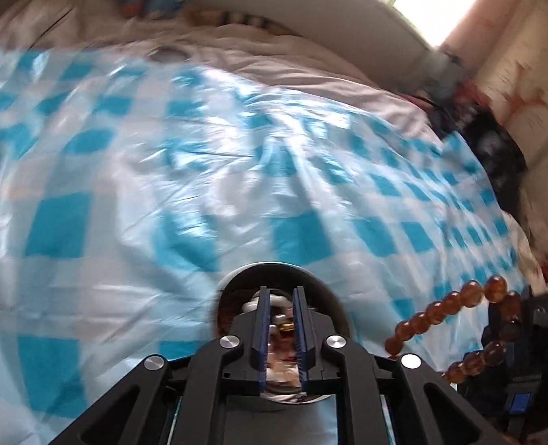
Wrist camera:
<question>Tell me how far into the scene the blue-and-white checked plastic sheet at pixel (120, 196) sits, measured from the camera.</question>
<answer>~17.0 centimeters</answer>
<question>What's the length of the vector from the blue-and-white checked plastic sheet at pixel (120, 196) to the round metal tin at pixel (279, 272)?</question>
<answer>~13.9 centimeters</answer>
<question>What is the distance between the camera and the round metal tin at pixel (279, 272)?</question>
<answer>~16.6 centimeters</answer>
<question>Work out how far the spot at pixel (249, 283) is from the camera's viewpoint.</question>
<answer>~15.5 centimeters</answer>
